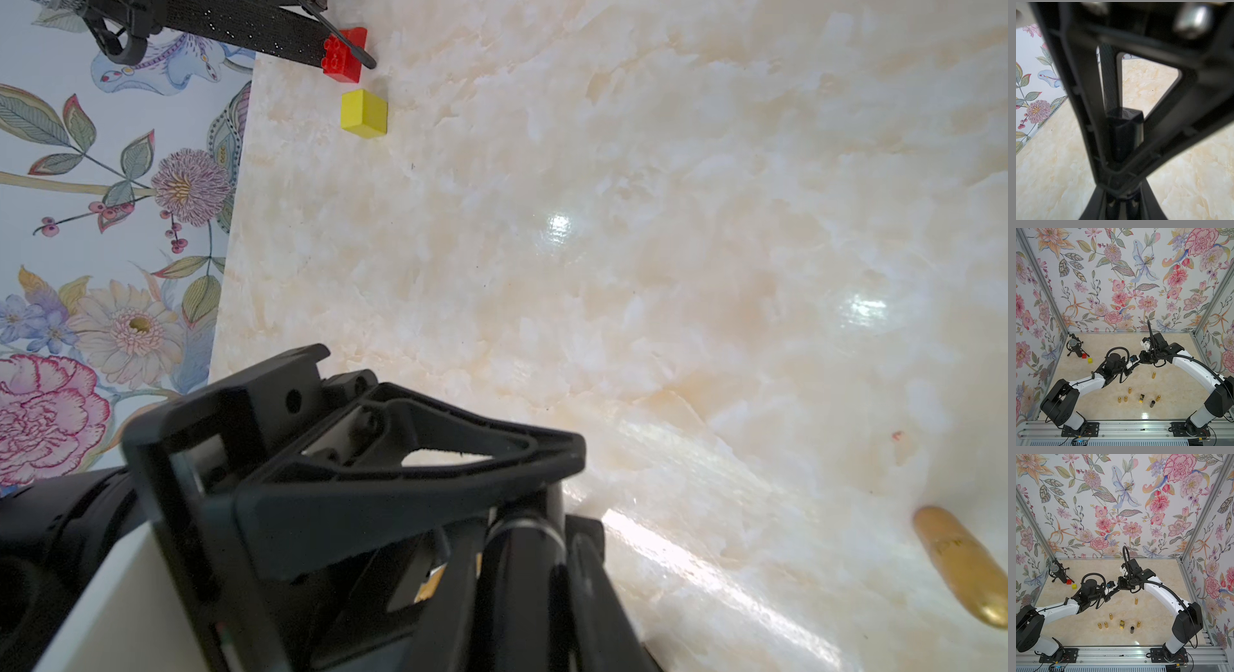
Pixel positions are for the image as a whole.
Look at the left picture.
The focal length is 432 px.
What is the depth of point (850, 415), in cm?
22.5
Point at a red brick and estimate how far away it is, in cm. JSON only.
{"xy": [343, 53], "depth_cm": 40.9}
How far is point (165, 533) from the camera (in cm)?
9.6
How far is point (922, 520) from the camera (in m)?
0.20
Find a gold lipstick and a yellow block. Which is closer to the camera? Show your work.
Gold lipstick: pixel (968, 567), depth ≈ 16.4 cm
Yellow block: pixel (364, 113), depth ≈ 38.5 cm
Depths: 16.4 < 38.5
Answer: gold lipstick
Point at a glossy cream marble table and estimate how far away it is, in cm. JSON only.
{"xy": [654, 252], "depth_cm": 27.8}
